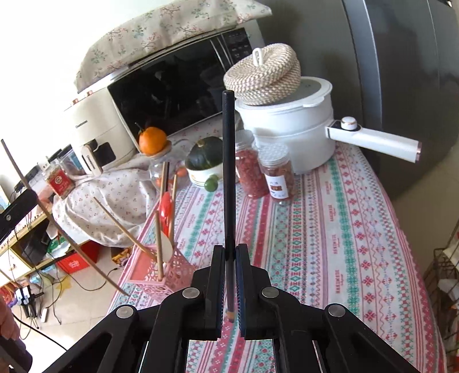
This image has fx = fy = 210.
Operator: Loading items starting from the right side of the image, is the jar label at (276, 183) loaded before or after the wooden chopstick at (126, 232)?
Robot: before
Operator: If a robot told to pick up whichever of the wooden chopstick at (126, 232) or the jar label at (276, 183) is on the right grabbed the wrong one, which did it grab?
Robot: the wooden chopstick
